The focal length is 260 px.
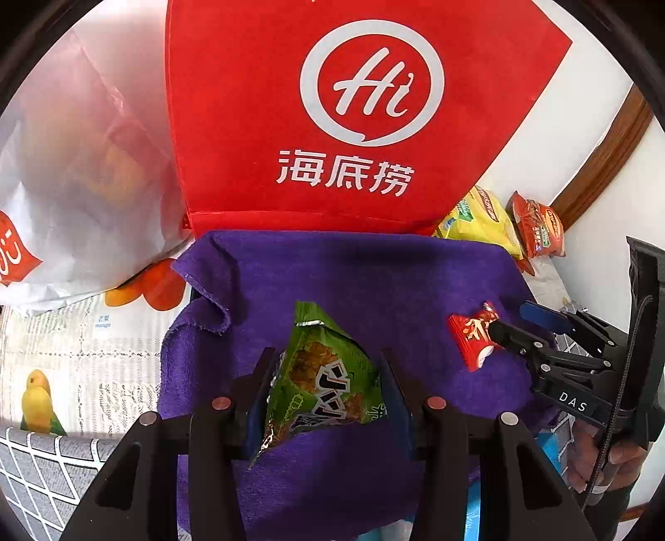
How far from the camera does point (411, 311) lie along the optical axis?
214 millimetres

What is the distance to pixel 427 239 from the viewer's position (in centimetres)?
22.3

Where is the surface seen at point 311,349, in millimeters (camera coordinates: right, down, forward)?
(-7, 24, 98)

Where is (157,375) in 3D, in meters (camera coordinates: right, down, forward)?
(-0.121, 0.061, 0.144)

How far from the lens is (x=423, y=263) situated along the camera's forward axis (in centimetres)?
23.7

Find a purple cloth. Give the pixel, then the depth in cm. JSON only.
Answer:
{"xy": [333, 271], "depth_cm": 21.4}

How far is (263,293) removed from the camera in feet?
0.630

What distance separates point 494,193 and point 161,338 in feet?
1.643

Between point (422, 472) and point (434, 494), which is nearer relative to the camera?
point (434, 494)

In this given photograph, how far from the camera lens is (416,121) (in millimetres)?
126

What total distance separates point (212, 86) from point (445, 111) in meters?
0.135

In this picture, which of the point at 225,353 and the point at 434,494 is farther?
the point at 225,353

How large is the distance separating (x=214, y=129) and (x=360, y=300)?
6.47 inches

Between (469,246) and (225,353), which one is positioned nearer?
(225,353)

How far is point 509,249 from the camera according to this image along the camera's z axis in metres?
0.286

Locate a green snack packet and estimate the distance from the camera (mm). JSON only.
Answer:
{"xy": [328, 375], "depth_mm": 99}

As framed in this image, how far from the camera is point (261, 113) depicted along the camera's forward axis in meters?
0.111

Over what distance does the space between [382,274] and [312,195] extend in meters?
0.096

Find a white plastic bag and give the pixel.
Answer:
[75,167]

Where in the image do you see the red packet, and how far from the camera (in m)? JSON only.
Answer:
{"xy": [472, 333], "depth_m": 0.202}

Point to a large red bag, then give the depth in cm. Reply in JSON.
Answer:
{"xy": [333, 125], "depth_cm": 12.6}

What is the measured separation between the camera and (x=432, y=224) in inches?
8.54
